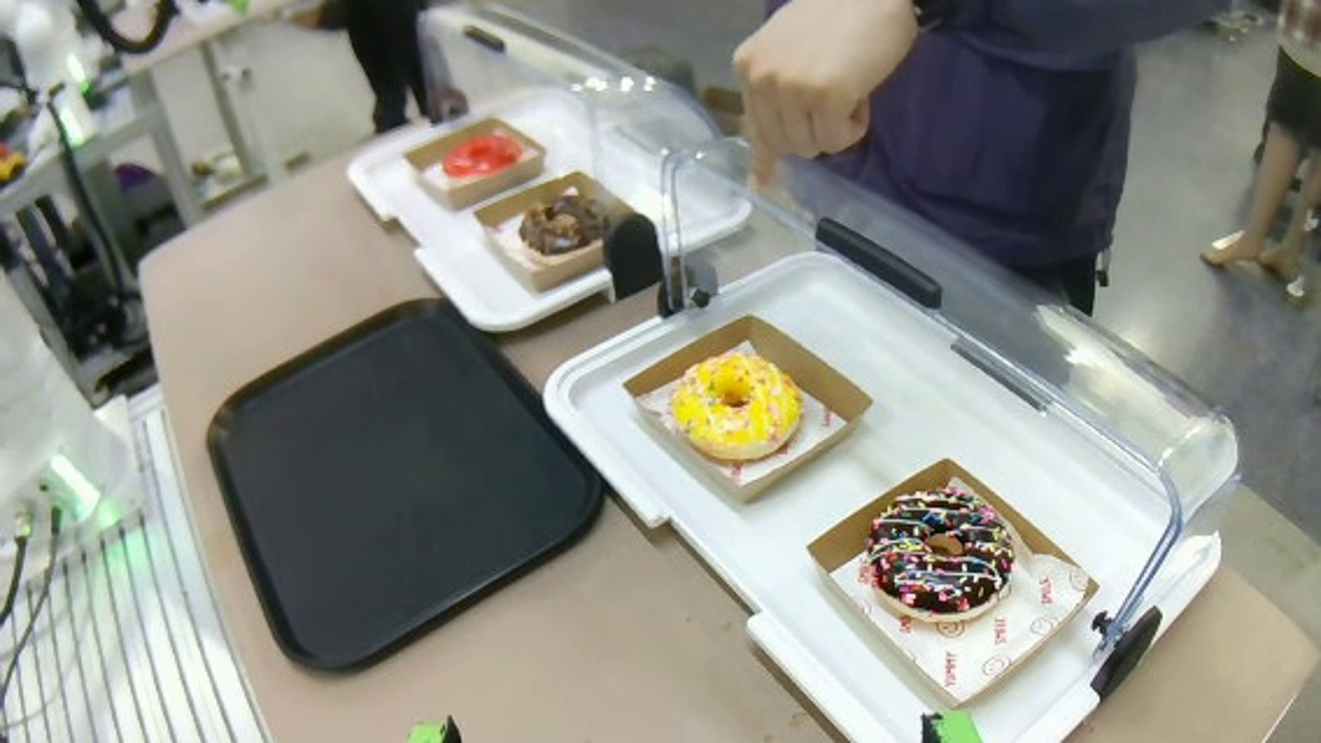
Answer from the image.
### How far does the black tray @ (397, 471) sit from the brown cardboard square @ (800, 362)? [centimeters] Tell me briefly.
Roughly 32.8 cm.

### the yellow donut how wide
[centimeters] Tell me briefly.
I'd say 9.3 cm.

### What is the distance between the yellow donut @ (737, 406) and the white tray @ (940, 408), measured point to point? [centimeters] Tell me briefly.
I'd say 15.9 cm.

